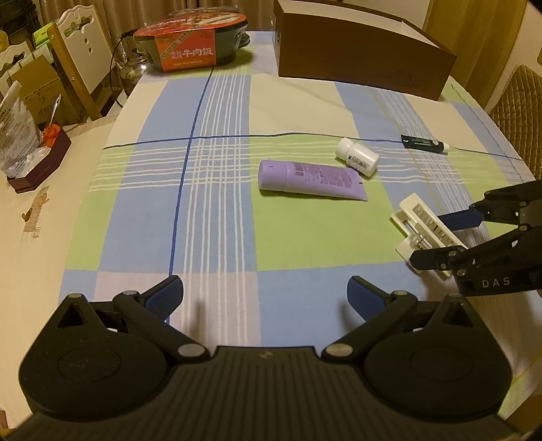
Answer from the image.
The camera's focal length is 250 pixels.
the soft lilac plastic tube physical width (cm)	3.0
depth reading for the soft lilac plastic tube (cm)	22.8
